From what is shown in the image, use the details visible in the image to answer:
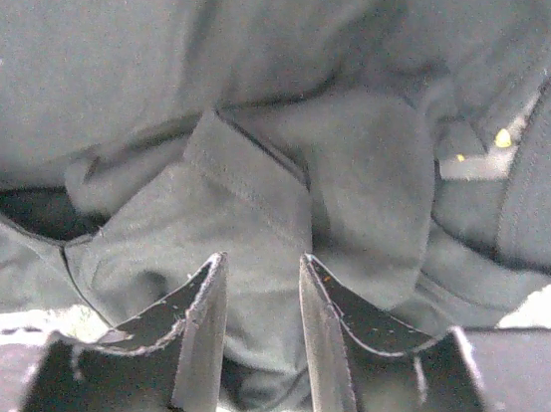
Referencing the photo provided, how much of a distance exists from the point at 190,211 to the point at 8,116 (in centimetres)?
13.5

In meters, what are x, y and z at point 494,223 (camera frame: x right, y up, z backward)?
(0.115, -0.009, -0.206)

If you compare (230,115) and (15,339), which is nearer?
(15,339)

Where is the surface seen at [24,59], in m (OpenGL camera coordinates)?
(-0.131, 0.077, -0.200)

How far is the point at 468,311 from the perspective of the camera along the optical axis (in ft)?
0.710

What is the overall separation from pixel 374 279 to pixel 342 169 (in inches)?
2.32

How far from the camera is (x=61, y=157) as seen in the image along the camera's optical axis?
22.4 cm

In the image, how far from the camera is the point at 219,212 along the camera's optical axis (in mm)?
170

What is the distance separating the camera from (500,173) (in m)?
0.193

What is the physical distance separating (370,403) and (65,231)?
24.2 centimetres

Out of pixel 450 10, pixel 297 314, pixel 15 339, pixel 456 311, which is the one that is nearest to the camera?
pixel 15 339

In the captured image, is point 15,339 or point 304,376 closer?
point 15,339

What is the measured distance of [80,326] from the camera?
280mm

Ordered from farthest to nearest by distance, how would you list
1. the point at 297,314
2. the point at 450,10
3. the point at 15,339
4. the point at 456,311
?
1. the point at 456,311
2. the point at 297,314
3. the point at 450,10
4. the point at 15,339

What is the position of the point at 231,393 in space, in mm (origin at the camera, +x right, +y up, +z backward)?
(-24, -104, -213)

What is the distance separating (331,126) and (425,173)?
0.163 feet

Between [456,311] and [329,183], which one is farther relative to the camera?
[456,311]

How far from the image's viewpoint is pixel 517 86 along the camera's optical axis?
0.172 metres

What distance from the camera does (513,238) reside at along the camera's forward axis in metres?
0.202

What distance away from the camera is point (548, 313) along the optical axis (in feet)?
0.763

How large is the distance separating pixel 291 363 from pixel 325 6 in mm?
174

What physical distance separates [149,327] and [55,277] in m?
0.230

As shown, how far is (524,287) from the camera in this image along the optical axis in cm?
20.6
